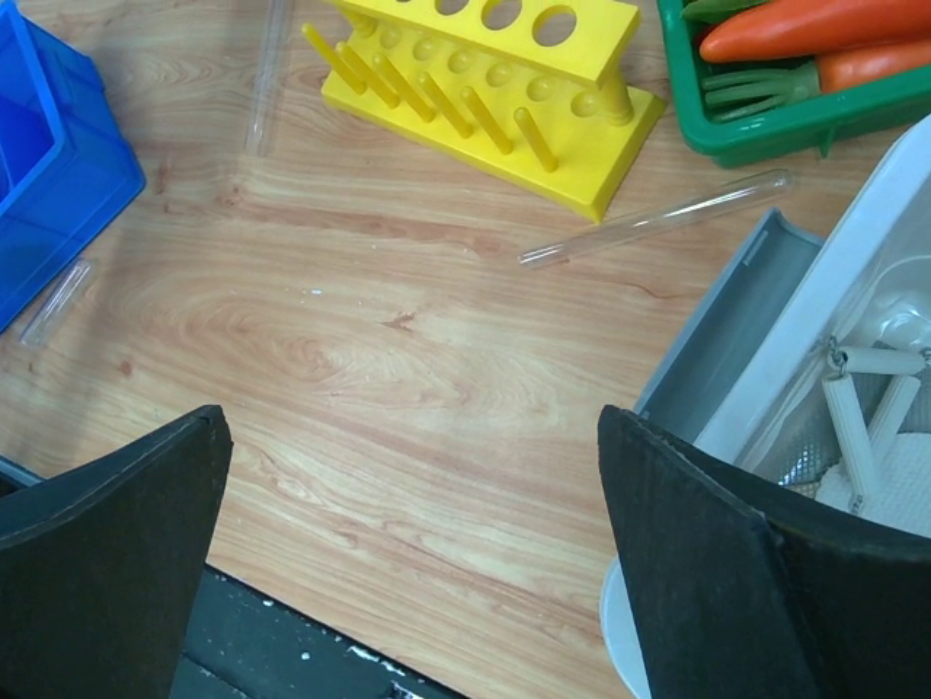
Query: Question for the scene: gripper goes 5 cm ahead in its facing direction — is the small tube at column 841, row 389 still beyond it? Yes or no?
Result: Yes
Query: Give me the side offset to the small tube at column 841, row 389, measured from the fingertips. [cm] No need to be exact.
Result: Right by 18 cm
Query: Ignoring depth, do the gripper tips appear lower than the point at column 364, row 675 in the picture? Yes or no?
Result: No
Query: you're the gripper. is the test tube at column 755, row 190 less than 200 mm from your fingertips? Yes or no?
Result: No
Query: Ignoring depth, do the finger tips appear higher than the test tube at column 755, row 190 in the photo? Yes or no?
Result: No
